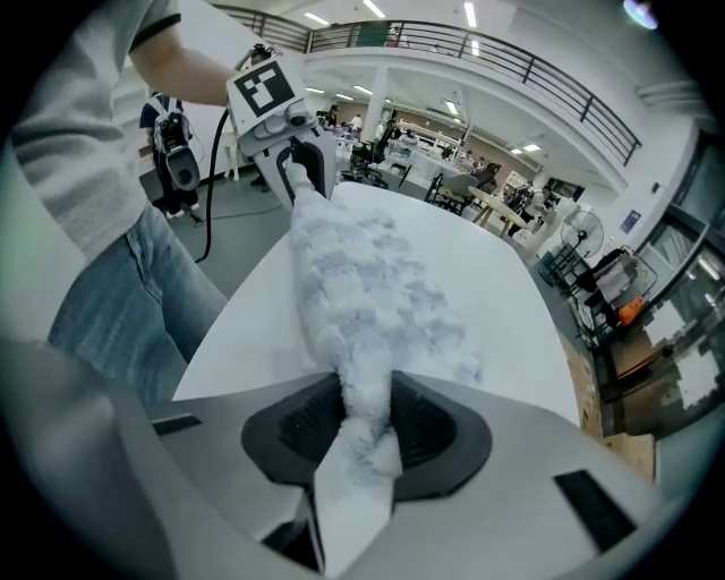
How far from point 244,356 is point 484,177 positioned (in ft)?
9.975

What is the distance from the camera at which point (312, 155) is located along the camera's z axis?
197 mm

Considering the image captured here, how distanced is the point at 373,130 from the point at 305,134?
14.921 ft

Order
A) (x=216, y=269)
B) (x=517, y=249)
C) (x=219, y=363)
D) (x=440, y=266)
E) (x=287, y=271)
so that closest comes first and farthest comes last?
(x=219, y=363)
(x=287, y=271)
(x=440, y=266)
(x=216, y=269)
(x=517, y=249)

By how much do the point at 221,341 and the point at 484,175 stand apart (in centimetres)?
311.8

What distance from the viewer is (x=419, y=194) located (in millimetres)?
3010

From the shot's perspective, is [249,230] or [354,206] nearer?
[354,206]

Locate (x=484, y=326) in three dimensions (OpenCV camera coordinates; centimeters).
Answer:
(16.5, 5.4, 20.8)

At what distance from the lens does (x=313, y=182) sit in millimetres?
225

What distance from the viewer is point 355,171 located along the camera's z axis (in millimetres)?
2695

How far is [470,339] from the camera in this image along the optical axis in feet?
0.624

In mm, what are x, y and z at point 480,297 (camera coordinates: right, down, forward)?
(186, 15, 246)

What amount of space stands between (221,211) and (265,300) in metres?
2.284

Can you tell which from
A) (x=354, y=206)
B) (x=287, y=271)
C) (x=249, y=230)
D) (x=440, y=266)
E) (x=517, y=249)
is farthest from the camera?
(x=517, y=249)

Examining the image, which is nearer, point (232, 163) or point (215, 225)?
point (215, 225)

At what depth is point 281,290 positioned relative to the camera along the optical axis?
186mm

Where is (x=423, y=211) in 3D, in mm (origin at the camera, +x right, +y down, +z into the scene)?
(149, -201, 413)

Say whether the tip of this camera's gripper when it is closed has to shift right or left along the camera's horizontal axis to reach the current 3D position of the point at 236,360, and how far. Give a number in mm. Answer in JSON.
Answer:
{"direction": "left", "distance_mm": 115}

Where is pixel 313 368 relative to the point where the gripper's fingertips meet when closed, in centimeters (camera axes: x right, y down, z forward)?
(-4.1, 2.1, 3.8)

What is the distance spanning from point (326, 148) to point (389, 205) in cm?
22.4

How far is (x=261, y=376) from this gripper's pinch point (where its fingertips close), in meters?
0.093

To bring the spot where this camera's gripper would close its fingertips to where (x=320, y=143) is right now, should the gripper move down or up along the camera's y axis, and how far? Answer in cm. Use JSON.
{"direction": "up", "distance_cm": 24.5}

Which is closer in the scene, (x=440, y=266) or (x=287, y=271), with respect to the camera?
(x=287, y=271)

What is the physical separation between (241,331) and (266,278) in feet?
0.233

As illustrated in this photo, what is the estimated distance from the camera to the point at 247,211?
1.621m

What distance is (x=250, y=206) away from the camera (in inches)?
66.47

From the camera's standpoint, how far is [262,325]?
157mm
